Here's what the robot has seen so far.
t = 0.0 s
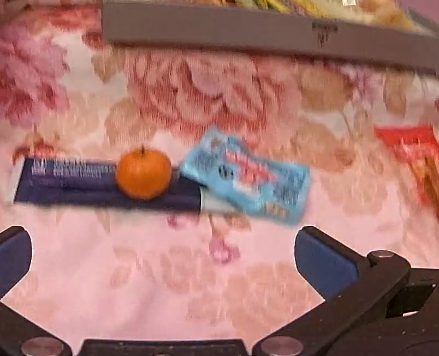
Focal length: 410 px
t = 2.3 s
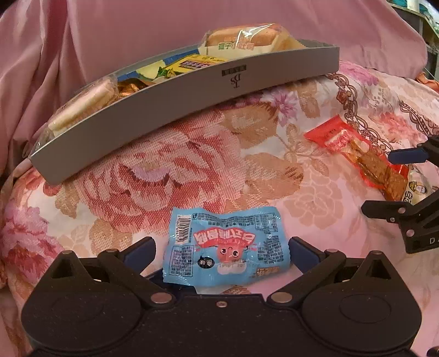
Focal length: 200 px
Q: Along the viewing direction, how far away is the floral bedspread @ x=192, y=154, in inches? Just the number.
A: 6.9
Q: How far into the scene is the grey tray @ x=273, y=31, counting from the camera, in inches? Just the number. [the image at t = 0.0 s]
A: 12.3
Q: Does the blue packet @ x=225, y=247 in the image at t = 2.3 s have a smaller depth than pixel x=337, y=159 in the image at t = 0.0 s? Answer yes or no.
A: Yes.
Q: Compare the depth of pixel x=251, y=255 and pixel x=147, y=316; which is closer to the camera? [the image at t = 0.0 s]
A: pixel x=147, y=316
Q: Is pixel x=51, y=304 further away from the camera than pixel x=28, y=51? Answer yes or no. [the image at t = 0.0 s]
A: No.
